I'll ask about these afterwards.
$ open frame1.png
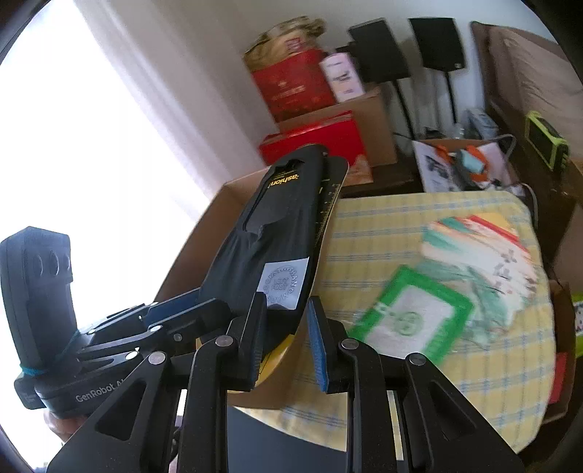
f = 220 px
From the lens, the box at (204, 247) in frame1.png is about 0.427 metres away.
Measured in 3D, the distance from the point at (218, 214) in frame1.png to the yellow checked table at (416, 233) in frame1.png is 0.384 metres.
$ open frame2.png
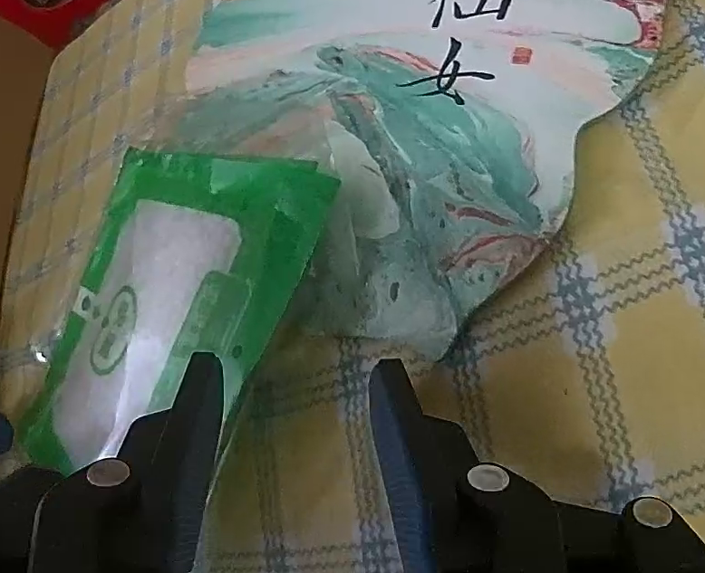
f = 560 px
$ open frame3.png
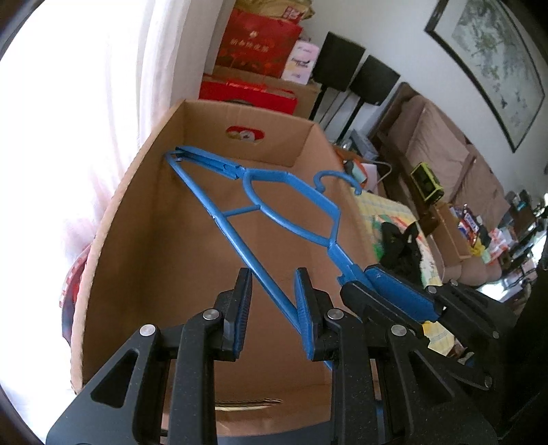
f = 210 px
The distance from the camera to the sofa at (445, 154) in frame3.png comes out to 0.828 metres.
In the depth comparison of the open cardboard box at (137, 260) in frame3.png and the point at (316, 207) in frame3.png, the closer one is the open cardboard box at (137, 260) in frame3.png.
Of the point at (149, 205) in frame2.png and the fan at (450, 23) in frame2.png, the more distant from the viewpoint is the point at (149, 205) in frame2.png.
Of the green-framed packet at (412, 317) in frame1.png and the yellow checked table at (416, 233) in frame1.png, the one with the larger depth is the yellow checked table.
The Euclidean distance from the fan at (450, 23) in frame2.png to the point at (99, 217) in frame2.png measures 0.172 metres.
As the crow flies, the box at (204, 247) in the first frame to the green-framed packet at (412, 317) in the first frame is 0.380 metres.
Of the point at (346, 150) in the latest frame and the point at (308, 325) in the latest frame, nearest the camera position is the point at (308, 325) in the latest frame.
